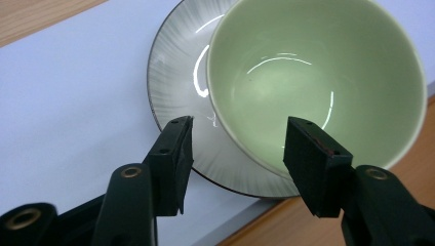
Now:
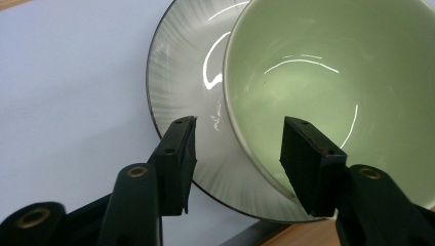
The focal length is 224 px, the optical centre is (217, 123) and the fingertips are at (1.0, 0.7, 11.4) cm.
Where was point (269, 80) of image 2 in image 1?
[254, 78]
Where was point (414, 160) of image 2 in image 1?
[381, 134]
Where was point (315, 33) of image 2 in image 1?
[288, 33]
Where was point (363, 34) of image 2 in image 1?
[329, 31]
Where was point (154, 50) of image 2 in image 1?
[152, 59]
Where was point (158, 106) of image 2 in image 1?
[158, 106]
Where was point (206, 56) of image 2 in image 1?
[198, 62]
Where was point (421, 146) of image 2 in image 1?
[385, 121]
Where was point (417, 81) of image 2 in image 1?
[377, 67]
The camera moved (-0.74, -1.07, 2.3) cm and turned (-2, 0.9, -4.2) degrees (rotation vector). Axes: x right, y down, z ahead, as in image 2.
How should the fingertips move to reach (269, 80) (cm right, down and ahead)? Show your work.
Same point in image 1: (254, 78)
Lens distortion: small
Without the rotation = (254, 78) rotated by (2, -0.9, 4.2) degrees = (254, 73)
Shift in x = 254 − 269 = -15 px
Pixels from centre = 254 − 217 = 37 px
Depth = (focal length × move right − pixels from centre × move ahead) ÷ shift = (224 × (-0.74) − 37 × 2.3) ÷ (-15) = (-165.76 − 85.1) ÷ (-15) = -250.86 ÷ (-15) = 16.7 cm
Right of the camera = (x − centre x) × depth ÷ focal length = (269 − 217) × 16.7 ÷ 224 = 3.9 cm
Down from the camera = (y − centre y) × depth ÷ focal length = (80 − 123) × 16.7 ÷ 224 = -3.2 cm
Offset = (right, down, depth) − fingertips = (3.9, -3.2, 16.7) − (1.0, 0.7, 11.4) = (2.9, -3.9, 5.3) cm
Between the fingers? no
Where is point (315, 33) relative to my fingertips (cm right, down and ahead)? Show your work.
Same point in image 1: (288, 33)
Lens distortion: small
Without the rotation = (288, 33) rotated by (2, -0.9, 4.2) degrees = (292, 30)
Shift in x = 292 − 315 = -23 px
Pixels from centre = 292 − 217 = 75 px
Depth = (focal length × move right − pixels from centre × move ahead) ÷ shift = (224 × (-0.74) − 75 × 2.3) ÷ (-23) = (-165.76 − 172.5) ÷ (-23) = -338.26 ÷ (-23) = 14.7 cm
Right of the camera = (x − centre x) × depth ÷ focal length = (315 − 217) × 14.7 ÷ 224 = 6.4 cm
Down from the camera = (y − centre y) × depth ÷ focal length = (33 − 123) × 14.7 ÷ 224 = -5.9 cm
Offset = (right, down, depth) − fingertips = (6.4, -5.9, 14.7) − (1.0, 0.7, 11.4) = (5.4, -6.6, 3.3) cm
Between the fingers? no
